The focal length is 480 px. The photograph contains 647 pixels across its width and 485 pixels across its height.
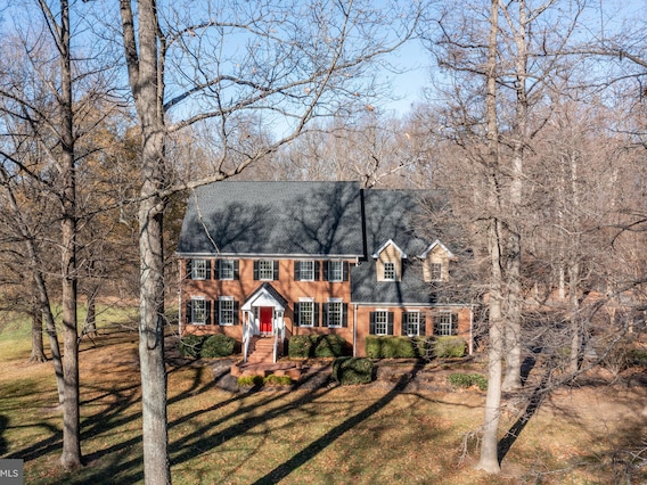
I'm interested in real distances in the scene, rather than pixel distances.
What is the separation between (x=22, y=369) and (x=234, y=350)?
33.5ft

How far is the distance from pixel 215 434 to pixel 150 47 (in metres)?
12.0

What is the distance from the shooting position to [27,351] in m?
27.0

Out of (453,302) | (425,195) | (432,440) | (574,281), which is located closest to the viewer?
(574,281)

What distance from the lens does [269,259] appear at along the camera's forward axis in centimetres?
2517

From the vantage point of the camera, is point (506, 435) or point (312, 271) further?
point (312, 271)

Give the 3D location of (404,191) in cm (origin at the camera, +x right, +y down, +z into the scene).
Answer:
(471, -294, 2777)

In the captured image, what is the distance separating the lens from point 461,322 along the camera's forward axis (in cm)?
2412

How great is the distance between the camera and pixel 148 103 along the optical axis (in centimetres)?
833

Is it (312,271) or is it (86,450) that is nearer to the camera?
(86,450)

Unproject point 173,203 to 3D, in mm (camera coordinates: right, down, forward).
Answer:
(-8926, -2338, 28045)

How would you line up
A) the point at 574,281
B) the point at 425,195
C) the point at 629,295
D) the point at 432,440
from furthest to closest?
the point at 425,195 > the point at 432,440 > the point at 574,281 > the point at 629,295

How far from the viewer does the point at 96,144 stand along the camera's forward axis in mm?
21263

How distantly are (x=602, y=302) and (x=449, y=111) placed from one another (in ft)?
27.3

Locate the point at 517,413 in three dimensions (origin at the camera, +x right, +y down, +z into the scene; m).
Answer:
(6.67, 5.90, 16.58)

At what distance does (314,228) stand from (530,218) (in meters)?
13.1

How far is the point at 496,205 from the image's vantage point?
1285 centimetres

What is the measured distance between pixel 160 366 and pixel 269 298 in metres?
15.2

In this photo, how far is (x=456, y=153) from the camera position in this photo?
19492mm

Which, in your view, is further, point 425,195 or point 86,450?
point 425,195

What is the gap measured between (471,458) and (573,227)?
22.5 feet

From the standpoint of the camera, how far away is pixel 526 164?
18.9 m

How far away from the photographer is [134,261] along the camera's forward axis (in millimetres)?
16378
